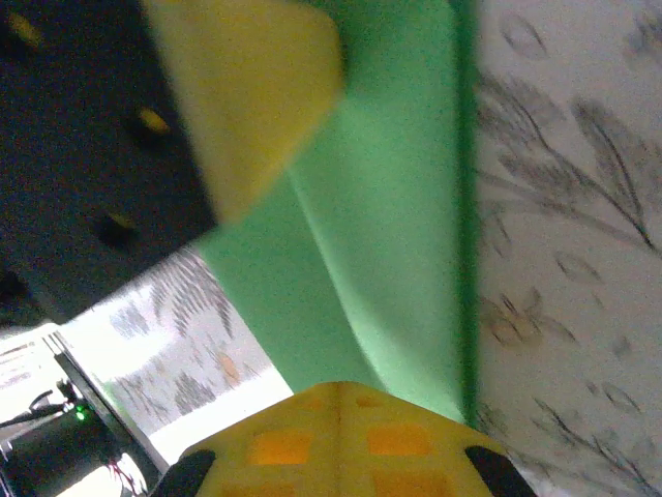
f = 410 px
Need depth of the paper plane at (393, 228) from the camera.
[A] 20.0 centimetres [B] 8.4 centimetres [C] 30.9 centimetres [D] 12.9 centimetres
[B] 8.4 centimetres
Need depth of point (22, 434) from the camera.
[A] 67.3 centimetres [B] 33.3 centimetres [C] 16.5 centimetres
[B] 33.3 centimetres
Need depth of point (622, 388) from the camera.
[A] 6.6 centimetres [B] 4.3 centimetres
[A] 6.6 centimetres
